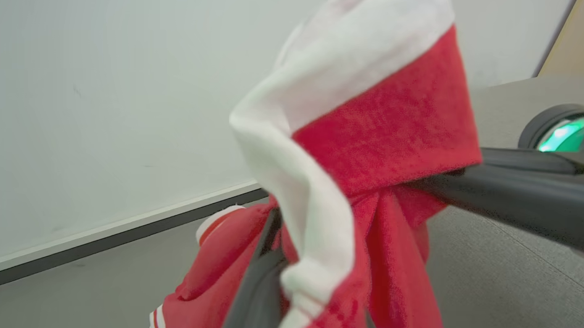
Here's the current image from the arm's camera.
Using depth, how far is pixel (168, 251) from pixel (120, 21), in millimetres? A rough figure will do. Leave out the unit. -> 489
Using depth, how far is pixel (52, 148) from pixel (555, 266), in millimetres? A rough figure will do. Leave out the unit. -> 799
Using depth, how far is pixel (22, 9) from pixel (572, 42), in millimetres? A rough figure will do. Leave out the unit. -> 1673
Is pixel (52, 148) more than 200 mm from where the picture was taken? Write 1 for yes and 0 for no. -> 1
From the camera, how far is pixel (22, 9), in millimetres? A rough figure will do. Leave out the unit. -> 430
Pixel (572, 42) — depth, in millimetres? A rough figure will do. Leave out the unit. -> 1161
